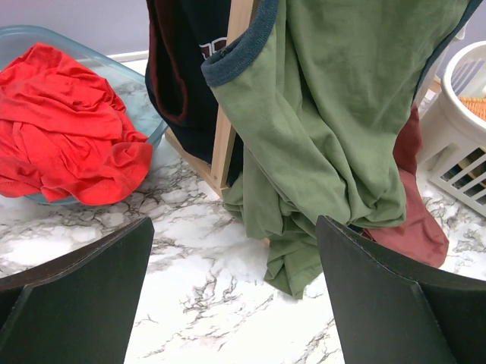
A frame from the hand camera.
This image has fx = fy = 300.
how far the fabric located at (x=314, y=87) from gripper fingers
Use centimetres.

Around 19.3 cm.

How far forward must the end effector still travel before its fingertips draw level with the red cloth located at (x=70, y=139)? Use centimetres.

Around 25.4 cm.

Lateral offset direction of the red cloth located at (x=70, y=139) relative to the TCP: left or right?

Left.

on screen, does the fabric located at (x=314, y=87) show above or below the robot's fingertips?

Above.

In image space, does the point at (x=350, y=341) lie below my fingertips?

Yes.

